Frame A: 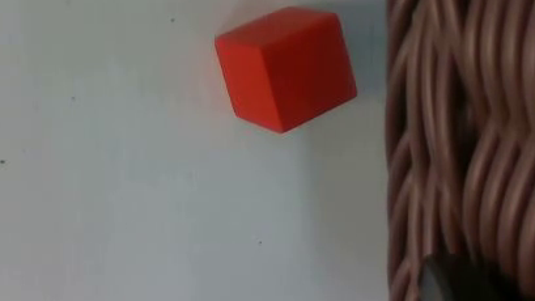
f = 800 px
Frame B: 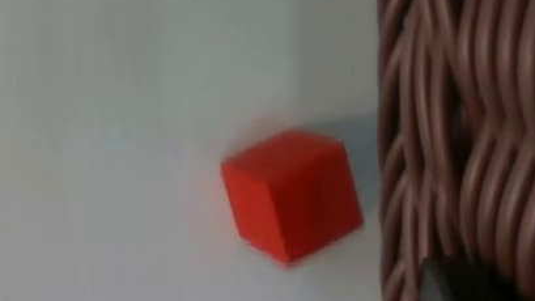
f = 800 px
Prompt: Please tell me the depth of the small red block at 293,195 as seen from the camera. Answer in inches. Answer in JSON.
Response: {"value_in": 9.3}

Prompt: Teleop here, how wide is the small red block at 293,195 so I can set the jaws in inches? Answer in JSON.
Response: {"value_in": 1.5}

